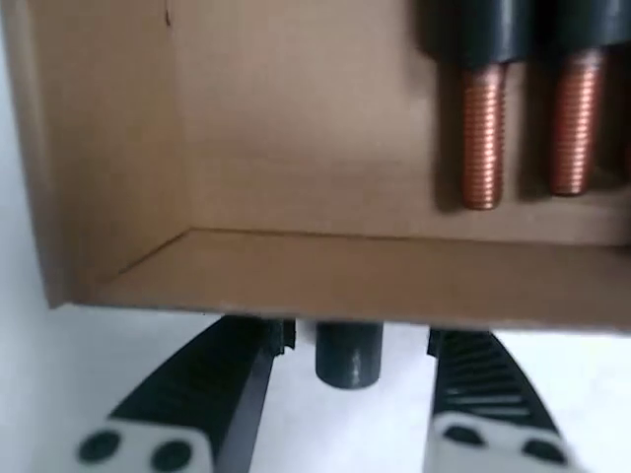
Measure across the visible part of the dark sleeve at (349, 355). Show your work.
True span ≈ 1.8 cm
Endpoints: (315, 355), (381, 355)
Span in the image = 381 − 315 = 66 px
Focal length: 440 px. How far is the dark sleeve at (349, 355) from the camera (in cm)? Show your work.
Depth = focal length × true span / span in the image = 440 × 1.8 / 66 = 12.0 cm
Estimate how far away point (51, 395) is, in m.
0.155
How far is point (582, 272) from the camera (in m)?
0.102
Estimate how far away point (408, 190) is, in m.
0.119
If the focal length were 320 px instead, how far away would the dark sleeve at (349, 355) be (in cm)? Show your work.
Depth = focal length × true span / span in the image = 320 × 1.8 / 66 = 8.7 cm
